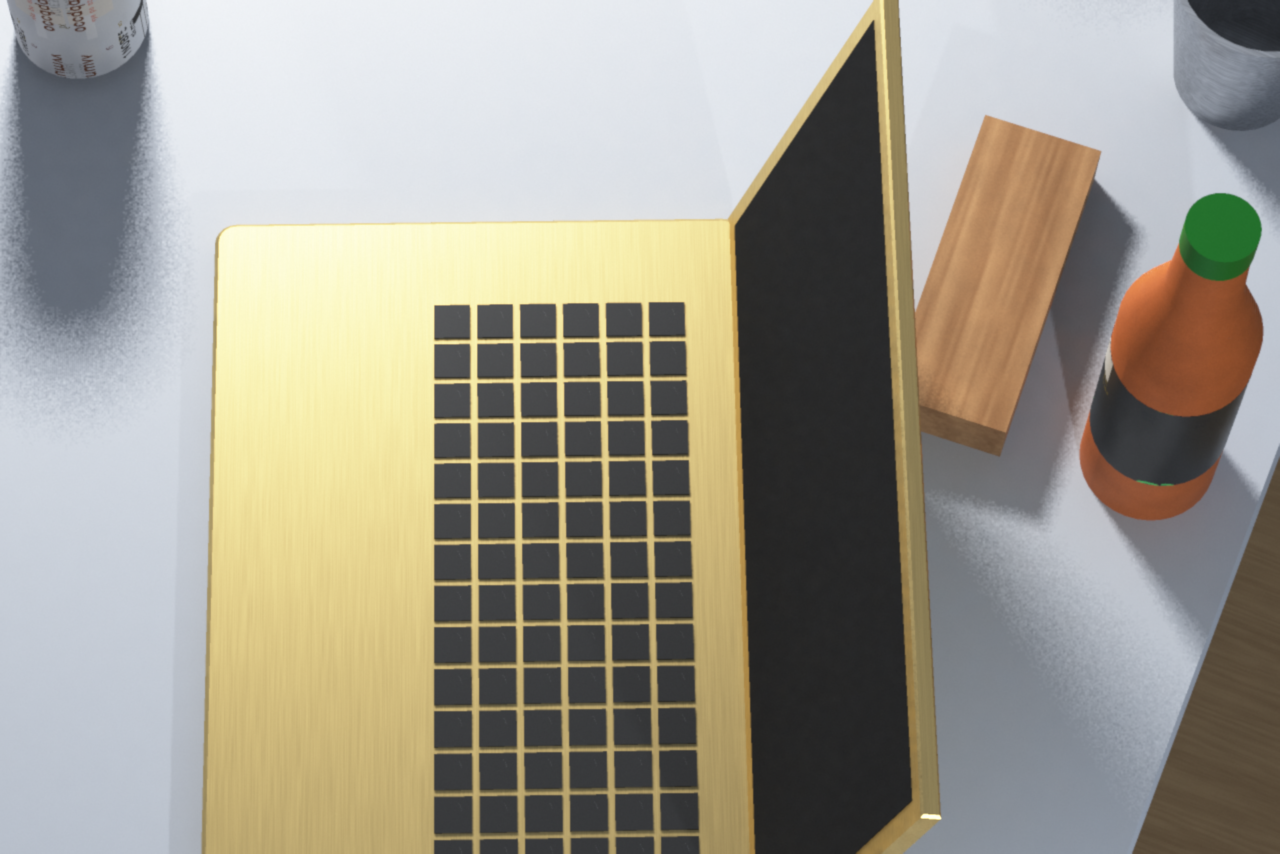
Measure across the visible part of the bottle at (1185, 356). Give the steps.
Actual size ≈ 5.9 cm
Edges: (1111, 335), (1250, 376)
Apparent size = √((1250 − 1111)² + (376 − 335)²) = 145 px
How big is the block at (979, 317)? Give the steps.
Actual size ≈ 14.9 cm
Edges: (939, 436), (1042, 133)
Apparent size = √((1042 − 939)² + (436 − 133)²) = 320 px
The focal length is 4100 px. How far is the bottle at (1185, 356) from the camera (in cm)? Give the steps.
Distance = focal length × actual size ÷ apparent size = 4100 × 5.9 ÷ 145 = 166.8 cm
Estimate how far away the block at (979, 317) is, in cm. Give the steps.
Distance = focal length × actual size ÷ apparent size = 4100 × 14.9 ÷ 320 = 190.9 cm
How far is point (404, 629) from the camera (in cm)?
175.4
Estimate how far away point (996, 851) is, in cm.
173.1
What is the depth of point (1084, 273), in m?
1.838
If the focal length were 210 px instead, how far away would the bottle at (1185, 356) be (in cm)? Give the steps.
Distance = focal length × actual size ÷ apparent size = 210 × 5.9 ÷ 145 = 8.5 cm
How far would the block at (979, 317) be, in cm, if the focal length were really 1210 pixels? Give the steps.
Distance = focal length × actual size ÷ apparent size = 1210 × 14.9 ÷ 320 = 56.3 cm
